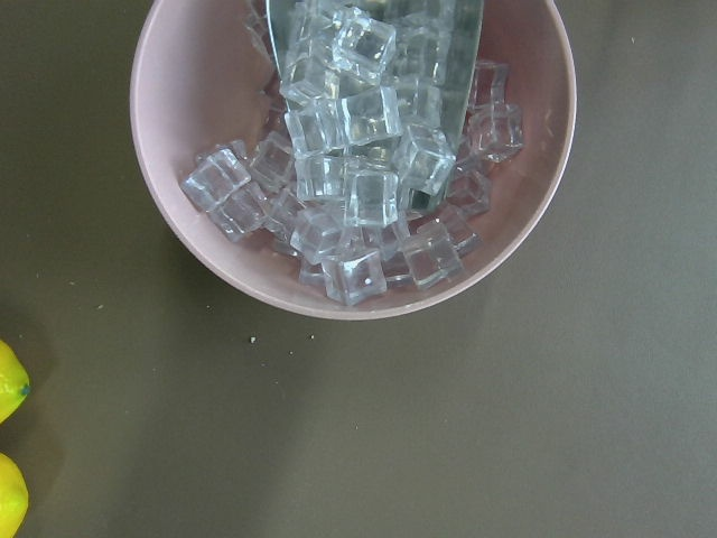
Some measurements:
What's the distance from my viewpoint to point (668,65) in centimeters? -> 32.2 cm
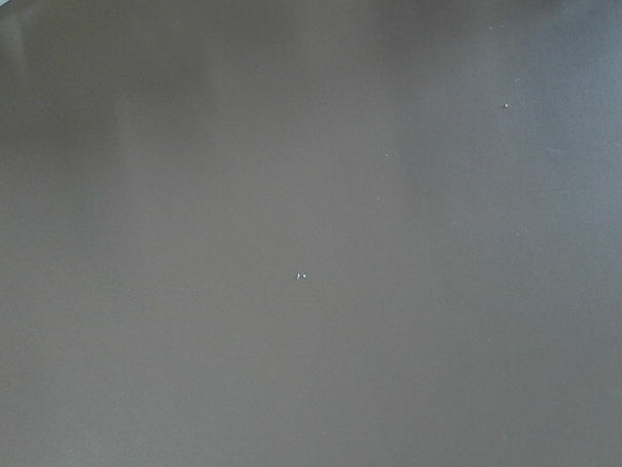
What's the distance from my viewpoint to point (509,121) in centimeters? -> 31.5 cm
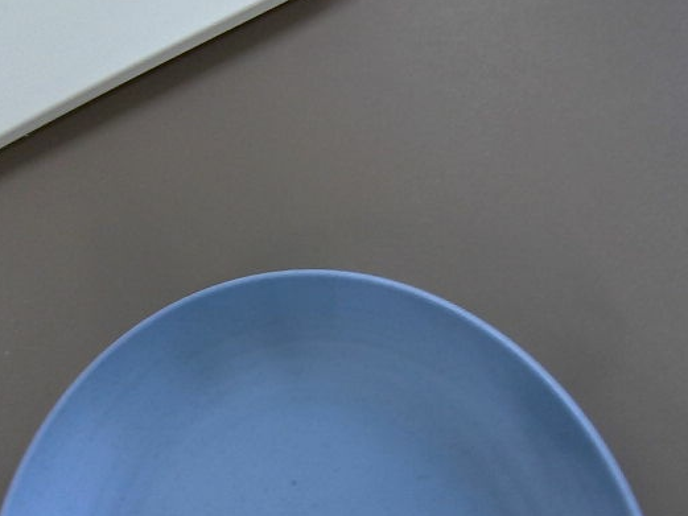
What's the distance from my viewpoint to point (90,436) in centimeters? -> 22.7 cm
